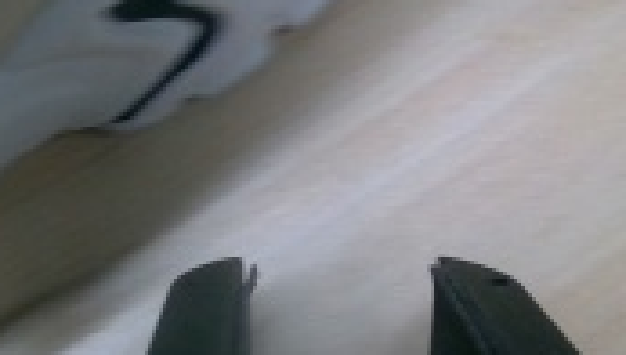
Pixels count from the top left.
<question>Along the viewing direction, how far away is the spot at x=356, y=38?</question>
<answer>~13.3 cm</answer>
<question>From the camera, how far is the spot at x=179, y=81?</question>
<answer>~11.8 cm</answer>
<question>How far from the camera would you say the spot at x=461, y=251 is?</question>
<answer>~12.2 cm</answer>
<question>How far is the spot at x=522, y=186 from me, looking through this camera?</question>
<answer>~12.6 cm</answer>
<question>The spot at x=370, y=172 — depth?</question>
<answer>~12.5 cm</answer>
